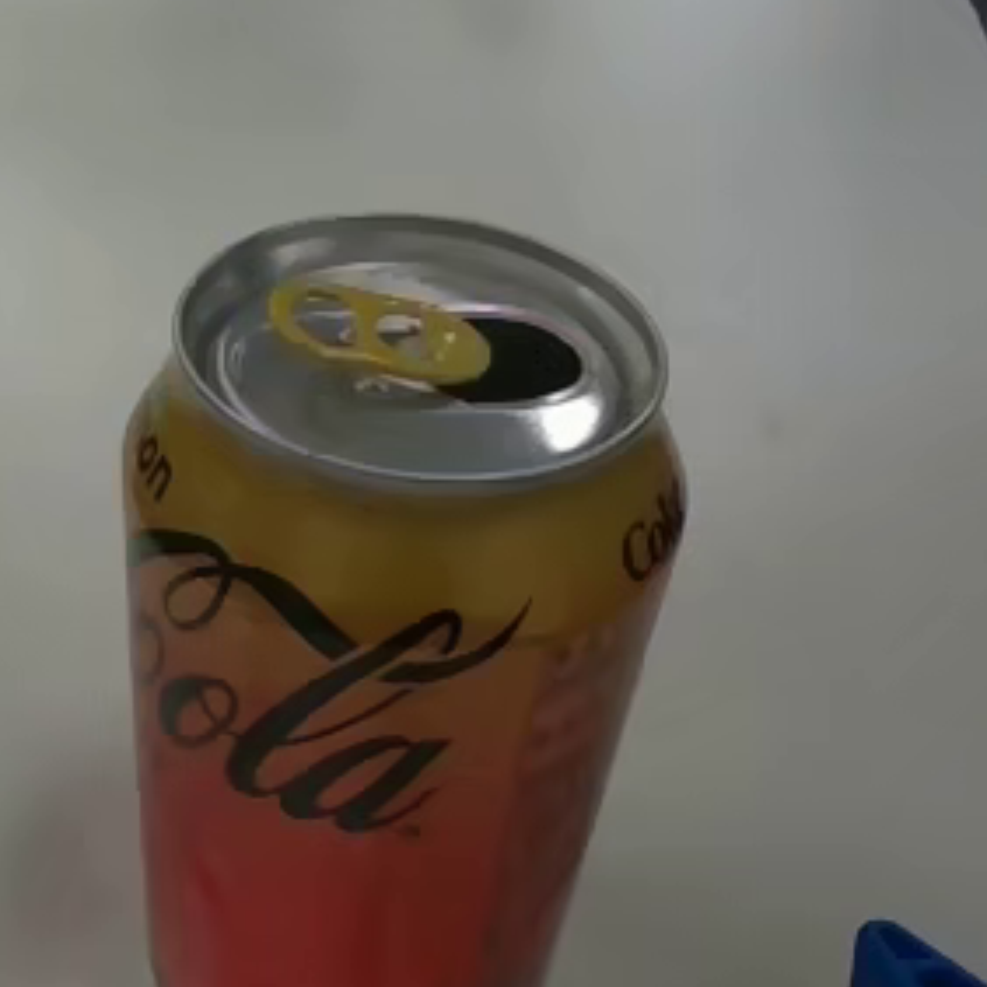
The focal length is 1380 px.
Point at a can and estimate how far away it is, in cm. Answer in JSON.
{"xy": [400, 656], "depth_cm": 14.5}
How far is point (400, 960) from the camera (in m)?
0.184
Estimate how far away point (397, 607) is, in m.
0.142
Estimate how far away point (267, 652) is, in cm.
14.9
